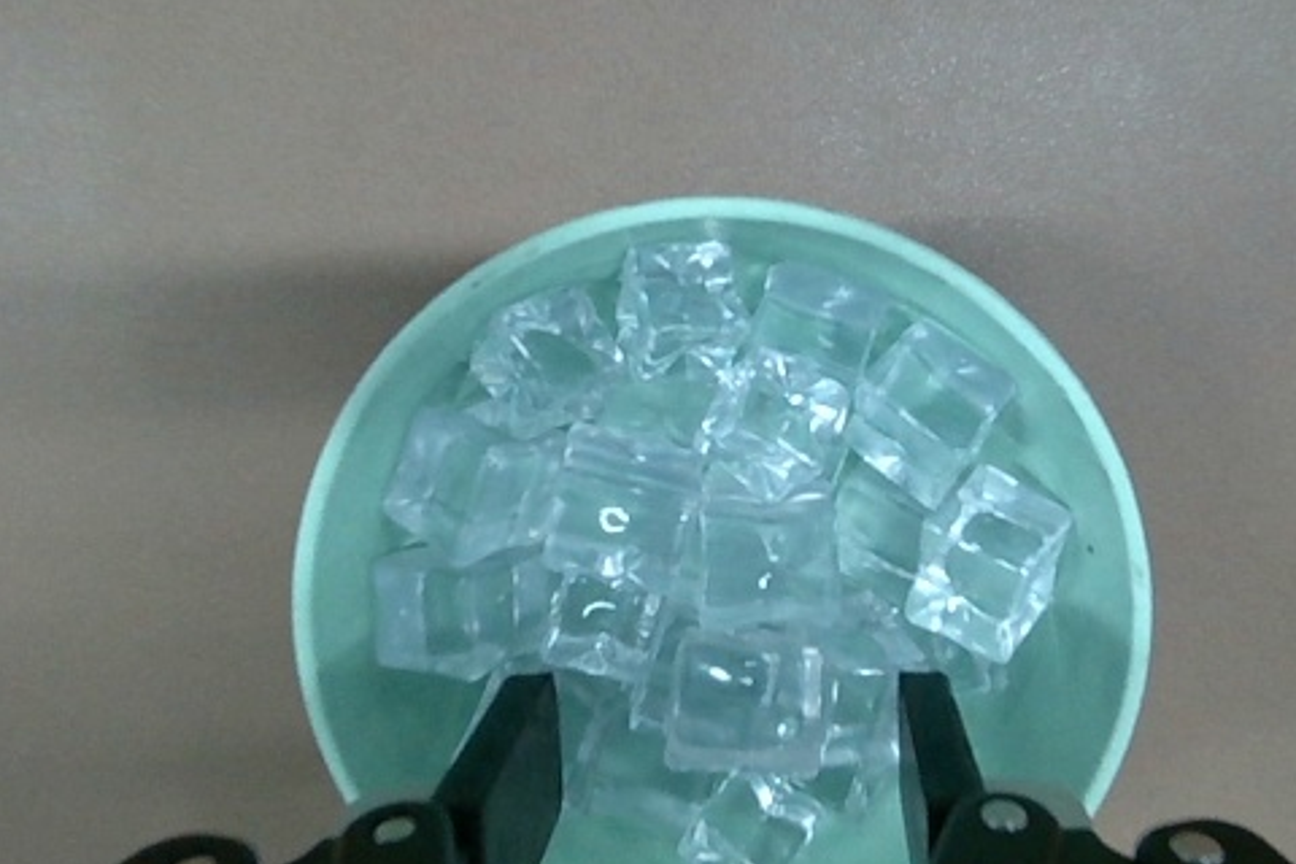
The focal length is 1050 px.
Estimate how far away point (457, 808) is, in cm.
12.0
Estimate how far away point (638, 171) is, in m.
0.207
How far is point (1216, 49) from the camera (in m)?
0.203
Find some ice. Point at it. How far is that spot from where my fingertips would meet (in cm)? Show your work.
Where the fingertips would meet: at (725, 724), depth ≈ 16.4 cm
Ice: at (930, 400), depth ≈ 18.1 cm
Forward = object depth − fingertip depth = 18.1 − 16.4 = 1.7 cm
Right of the fingertips ≈ 3.4 cm
Down from the fingertips ≈ -5.0 cm
Distance = √(forward² + right² + down²) = √(1.7² + 3.4² + (-5.0)²) = 6.3 cm
